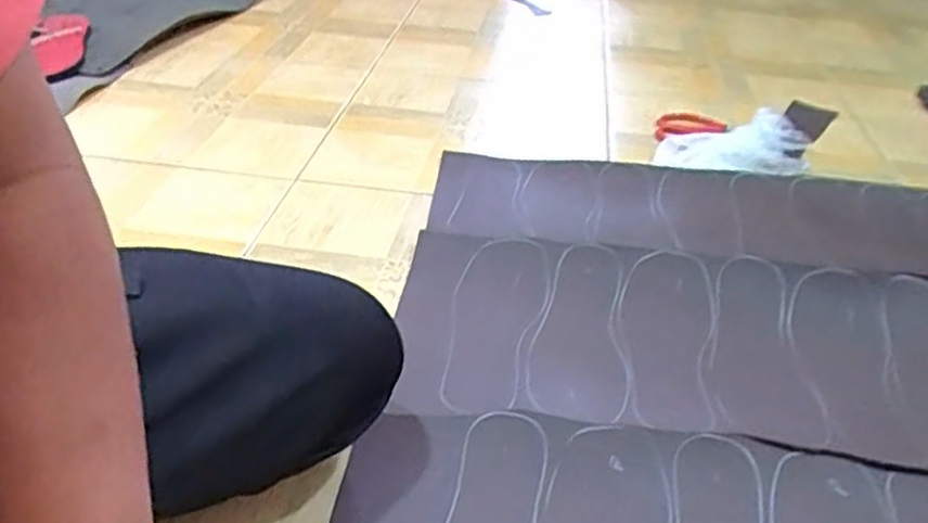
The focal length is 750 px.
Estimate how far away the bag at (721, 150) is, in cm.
102.3
